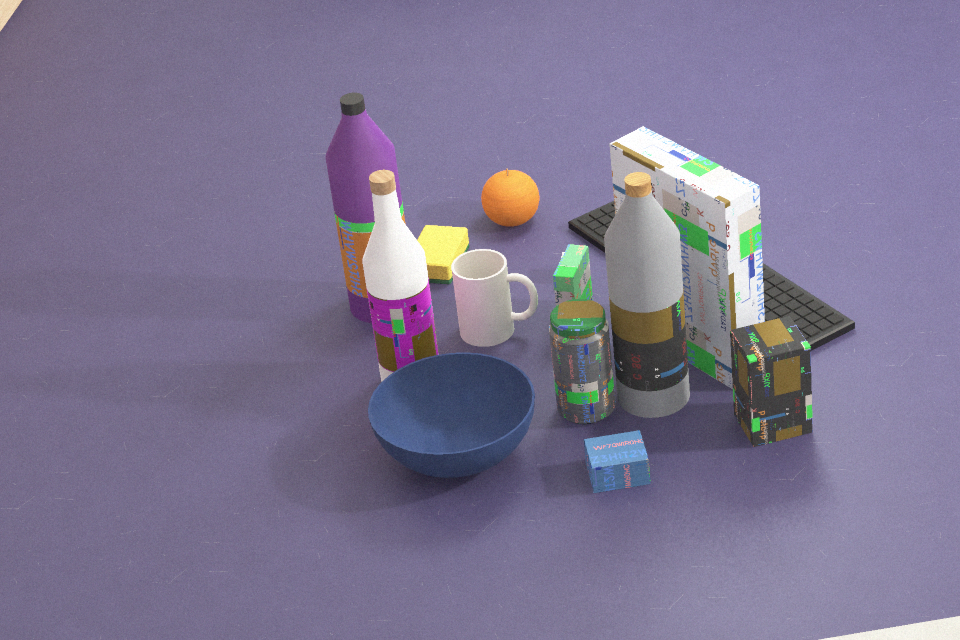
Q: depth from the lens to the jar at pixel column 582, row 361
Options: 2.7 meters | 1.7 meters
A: 2.7 meters
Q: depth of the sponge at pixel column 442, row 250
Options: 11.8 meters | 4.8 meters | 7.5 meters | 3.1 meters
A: 3.1 meters
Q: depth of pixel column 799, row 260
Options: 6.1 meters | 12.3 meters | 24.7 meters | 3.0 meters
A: 3.0 meters
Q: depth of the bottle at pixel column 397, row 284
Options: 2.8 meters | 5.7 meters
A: 2.8 meters
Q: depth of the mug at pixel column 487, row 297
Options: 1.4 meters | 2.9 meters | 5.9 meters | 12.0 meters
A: 2.9 meters
